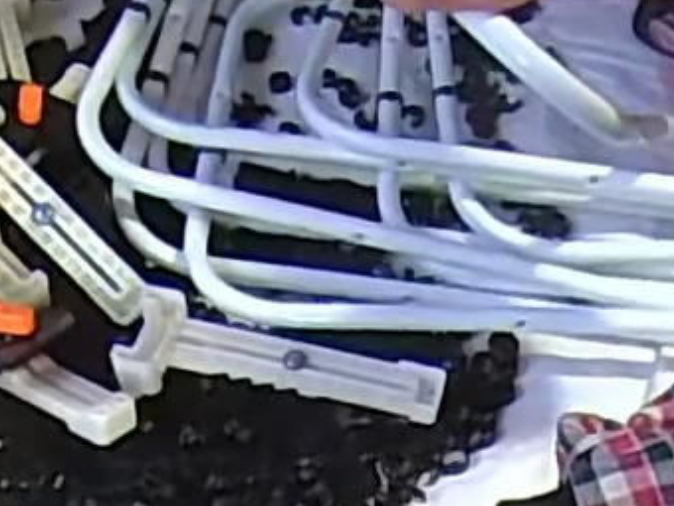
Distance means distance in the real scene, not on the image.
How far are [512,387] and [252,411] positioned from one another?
171 mm

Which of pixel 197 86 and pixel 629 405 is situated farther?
pixel 197 86

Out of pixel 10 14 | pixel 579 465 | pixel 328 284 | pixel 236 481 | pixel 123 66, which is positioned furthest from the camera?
pixel 10 14

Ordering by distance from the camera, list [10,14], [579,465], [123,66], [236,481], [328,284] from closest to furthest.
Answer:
1. [579,465]
2. [236,481]
3. [328,284]
4. [123,66]
5. [10,14]

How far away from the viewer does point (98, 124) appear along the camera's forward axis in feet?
2.80

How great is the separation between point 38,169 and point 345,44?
1.019 ft

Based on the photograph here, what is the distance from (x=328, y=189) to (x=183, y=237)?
12.0 centimetres

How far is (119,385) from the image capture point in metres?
0.75

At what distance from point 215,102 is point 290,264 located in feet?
0.63

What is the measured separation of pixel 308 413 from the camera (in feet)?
2.43

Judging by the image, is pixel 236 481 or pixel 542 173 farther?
pixel 542 173

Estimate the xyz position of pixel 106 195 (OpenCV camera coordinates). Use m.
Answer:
(-0.159, -0.040, 0.846)

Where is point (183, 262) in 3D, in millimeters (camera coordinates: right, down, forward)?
(-104, 7, 827)

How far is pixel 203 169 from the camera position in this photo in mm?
900

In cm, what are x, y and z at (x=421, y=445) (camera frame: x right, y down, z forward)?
(5.2, 11.8, 74.2)

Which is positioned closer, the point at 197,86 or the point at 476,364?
the point at 476,364

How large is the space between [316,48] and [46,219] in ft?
1.04

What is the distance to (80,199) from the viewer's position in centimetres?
83.0

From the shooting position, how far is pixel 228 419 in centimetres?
74.3

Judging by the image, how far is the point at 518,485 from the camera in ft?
2.40

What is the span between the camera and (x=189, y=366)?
753 mm

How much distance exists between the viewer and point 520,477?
0.73m

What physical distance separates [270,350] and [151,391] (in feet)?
0.25
